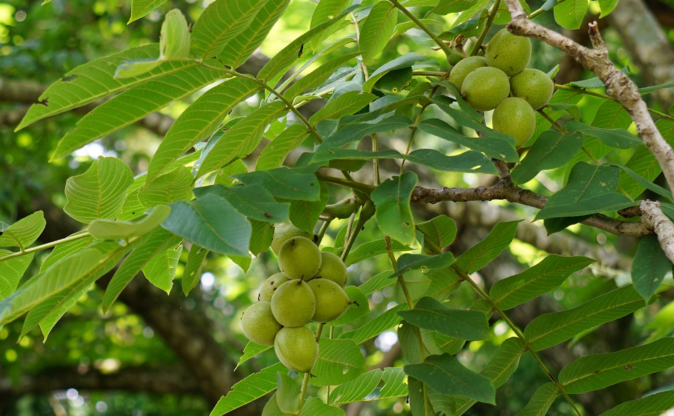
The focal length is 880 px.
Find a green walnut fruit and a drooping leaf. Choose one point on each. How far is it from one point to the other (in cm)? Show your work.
Green walnut fruit: at (515, 119), depth ~ 66.7 cm
Drooping leaf: at (582, 317), depth ~ 68.2 cm
Gap across the image ~ 16.2 cm
Depth gap = 68.2 - 66.7 = 1.5 cm
Total distance = sqrt(gap across the image**2 + depth gap**2) = sqrt(16.2**2 + 1.5**2) = 16.3 cm
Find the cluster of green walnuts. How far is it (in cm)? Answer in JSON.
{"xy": [296, 298], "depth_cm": 63.3}
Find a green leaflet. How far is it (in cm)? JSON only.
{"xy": [96, 83], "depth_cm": 59.2}
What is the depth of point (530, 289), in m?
0.70
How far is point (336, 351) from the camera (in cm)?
71.0
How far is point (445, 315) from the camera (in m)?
0.63
